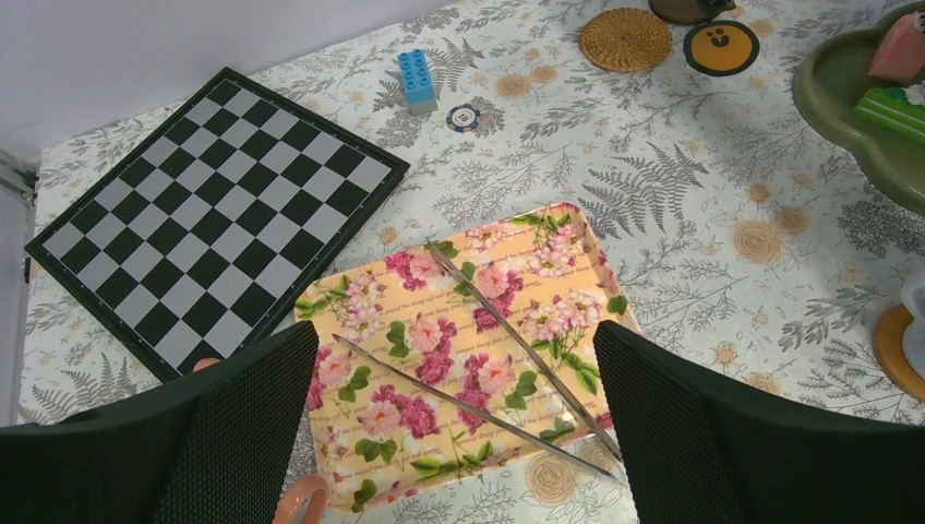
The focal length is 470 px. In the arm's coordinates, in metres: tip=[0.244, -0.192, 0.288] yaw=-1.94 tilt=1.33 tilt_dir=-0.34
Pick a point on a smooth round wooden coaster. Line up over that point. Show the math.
Smooth round wooden coaster: at (895, 321)
Going straight down, the gripper lands at: (497, 433)
Error right in the image ≈ 0.337 m
Error up in the image ≈ 0.083 m
Image right, in the arm's axes = (cos(yaw), sin(yaw)) = (cos(-1.94), sin(-1.94)) = (-0.361, -0.933)
Image up, in the arm's axes = (-sin(yaw), cos(yaw)) = (0.933, -0.361)
Move = error right × image right + error up × image up = 0.337 × (-0.361, -0.933) + 0.083 × (0.933, -0.361) = (-0.044, -0.344) m
New position = tip + move = (0.244, -0.192) + (-0.044, -0.344) = (0.200, -0.536) m
Length of the move = √((-0.044)² + (-0.344)²) = 0.347 m
Already lined up (within 0.02 m)? 0.347 ≥ 0.02, so no
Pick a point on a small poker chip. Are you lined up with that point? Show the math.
Small poker chip: at (464, 114)
Going straight down, the gripper lands at: (497, 433)
Error right in the image ≈ -0.029 m
Error up in the image ≈ 0.354 m
Image right, in the arm's axes = (cos(yaw), sin(yaw)) = (cos(-1.94), sin(-1.94)) = (-0.361, -0.933)
Image up, in the arm's axes = (-sin(yaw), cos(yaw)) = (0.933, -0.361)
Move = error right × image right + error up × image up = -0.029 × (-0.361, -0.933) + 0.354 × (0.933, -0.361) = (0.341, -0.101) m
New position = tip + move = (0.244, -0.192) + (0.341, -0.101) = (0.585, -0.293) m
Length of the move = √(0.341² + (-0.101)²) = 0.356 m
Lined up (within 0.02 m)? 0.356 ≥ 0.02, so no
